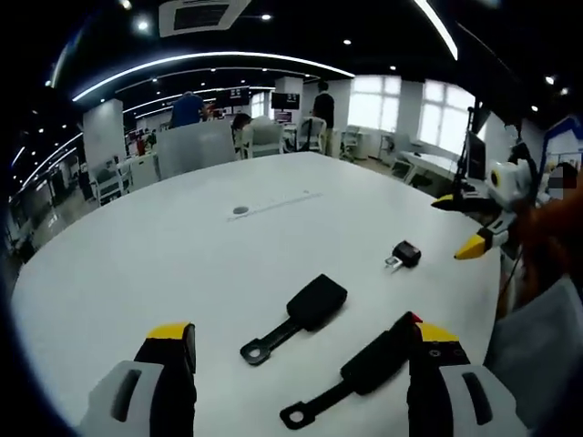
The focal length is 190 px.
**Question:** Tell me how far it is between the spot at column 224, row 237 and the spot at column 243, row 259. (Unit: cm) Reply in plain English.
**Answer:** I get 8.8 centimetres.

**Question:** Could you check which is nearer to the camera, the spot at column 175, row 123 or the spot at column 243, row 259? Reply in plain English.
**Answer:** It looks like the spot at column 243, row 259 is nearer.

**Question:** distance from camera to the spot at column 224, row 237 in cm? Reply in plain English.
**Answer:** Maybe 39.1 centimetres.

**Question:** What's the range from the camera to the spot at column 271, row 188 in cm? Reply in plain English.
**Answer:** Depth: 62.9 centimetres.

**Question:** Estimate the distance from the camera to the spot at column 222, row 97. (Unit: cm) Reply in plain English.
**Answer:** About 272.8 centimetres.

